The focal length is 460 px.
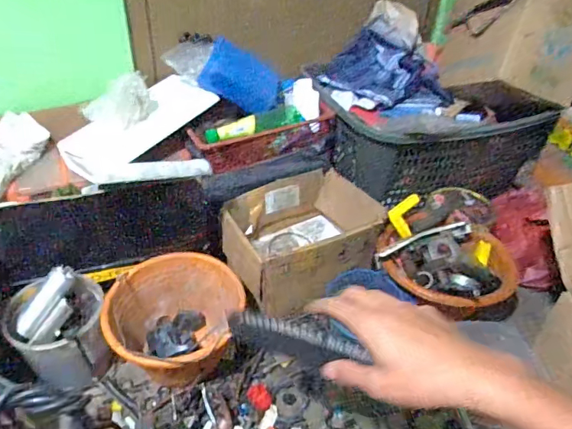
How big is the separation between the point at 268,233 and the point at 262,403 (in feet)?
1.252

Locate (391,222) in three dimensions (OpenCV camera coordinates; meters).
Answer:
(0.220, 0.016, 1.005)

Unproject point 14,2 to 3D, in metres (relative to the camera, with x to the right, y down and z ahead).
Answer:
(-0.545, -0.426, 0.879)

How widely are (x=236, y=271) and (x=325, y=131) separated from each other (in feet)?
1.301

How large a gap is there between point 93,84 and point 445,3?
3.238 ft

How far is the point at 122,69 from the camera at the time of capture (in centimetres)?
103.0

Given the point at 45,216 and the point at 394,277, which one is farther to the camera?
the point at 394,277

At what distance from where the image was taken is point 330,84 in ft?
4.023

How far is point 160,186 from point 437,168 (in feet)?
2.165

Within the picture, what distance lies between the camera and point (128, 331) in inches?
35.15

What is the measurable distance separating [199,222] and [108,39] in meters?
0.459

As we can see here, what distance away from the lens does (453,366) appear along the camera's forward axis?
0.346m

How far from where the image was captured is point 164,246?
3.072 ft

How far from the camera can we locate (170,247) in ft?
3.074

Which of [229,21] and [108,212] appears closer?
[108,212]

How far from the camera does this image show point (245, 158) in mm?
1073

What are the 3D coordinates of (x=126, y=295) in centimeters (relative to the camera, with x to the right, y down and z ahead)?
(-31.1, 15.8, 87.7)

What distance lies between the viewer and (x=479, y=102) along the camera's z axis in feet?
3.717

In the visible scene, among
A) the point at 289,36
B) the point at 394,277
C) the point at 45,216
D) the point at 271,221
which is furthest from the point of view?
the point at 289,36

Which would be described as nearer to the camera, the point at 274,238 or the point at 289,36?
the point at 274,238

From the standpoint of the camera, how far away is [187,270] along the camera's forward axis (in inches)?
36.63

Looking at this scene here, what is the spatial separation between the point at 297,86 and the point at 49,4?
571 mm

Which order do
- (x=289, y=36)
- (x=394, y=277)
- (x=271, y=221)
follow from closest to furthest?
(x=394, y=277)
(x=271, y=221)
(x=289, y=36)
